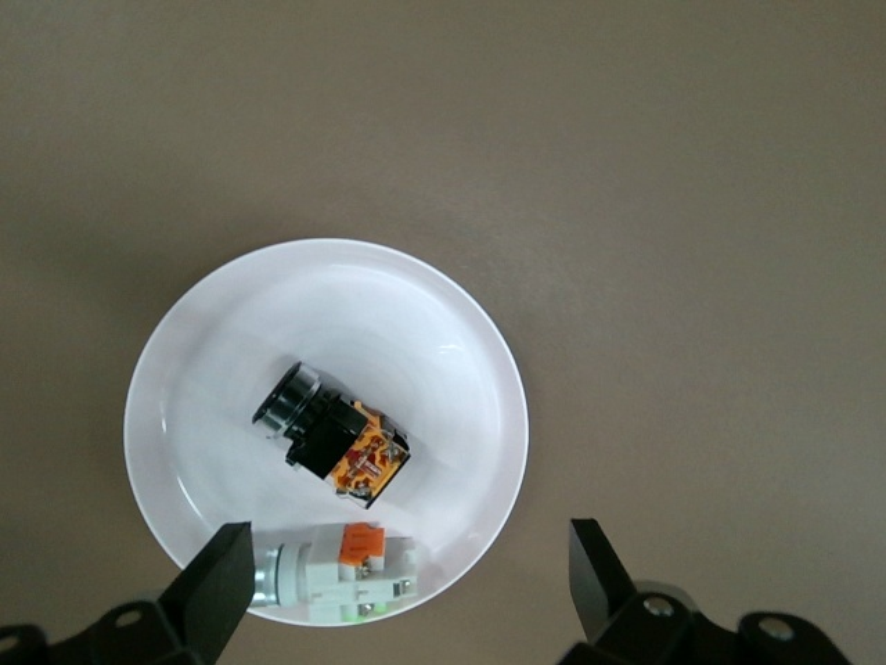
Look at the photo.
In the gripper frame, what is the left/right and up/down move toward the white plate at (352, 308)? left 3.3 cm / up 6.1 cm
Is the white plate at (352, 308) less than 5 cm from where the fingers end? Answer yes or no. no
